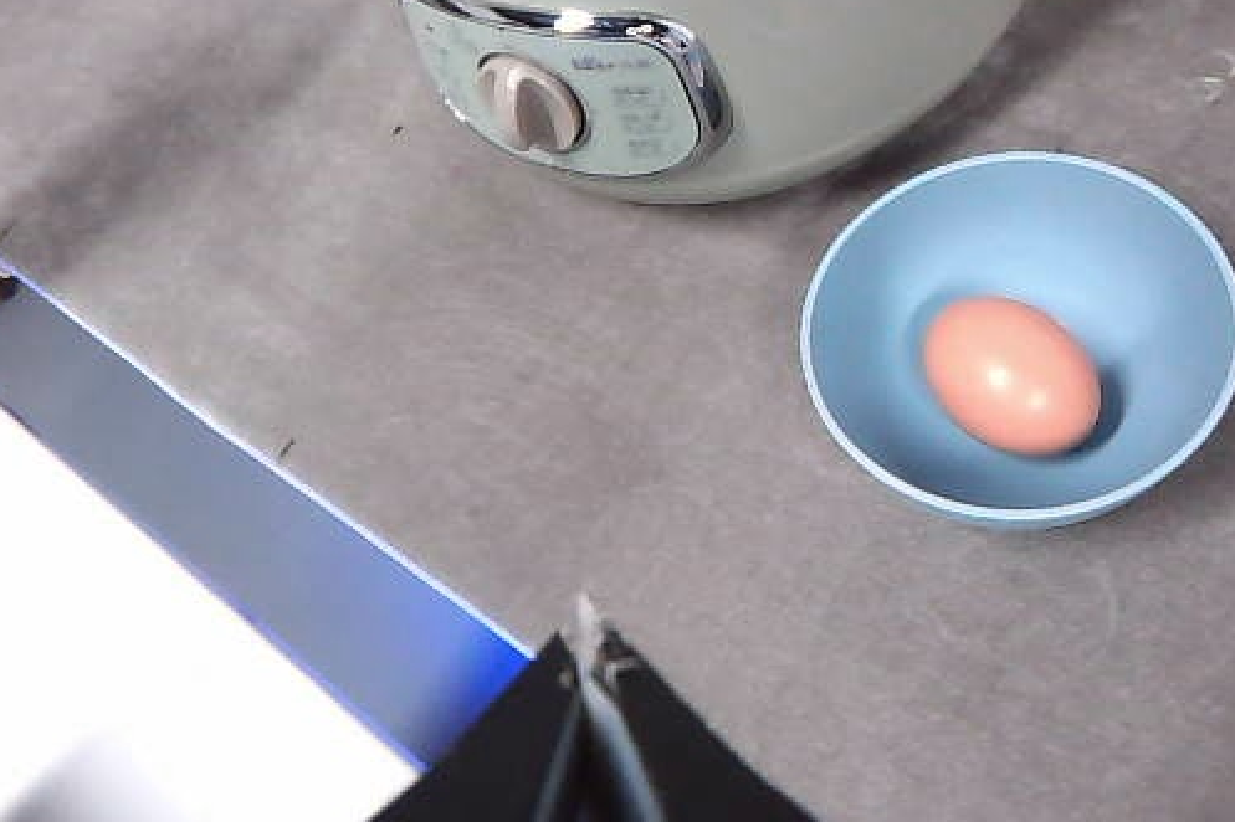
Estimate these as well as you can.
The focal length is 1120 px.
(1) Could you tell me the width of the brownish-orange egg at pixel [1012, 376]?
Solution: Roughly 2.3 inches.
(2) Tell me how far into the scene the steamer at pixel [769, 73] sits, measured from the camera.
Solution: Roughly 13.9 inches.
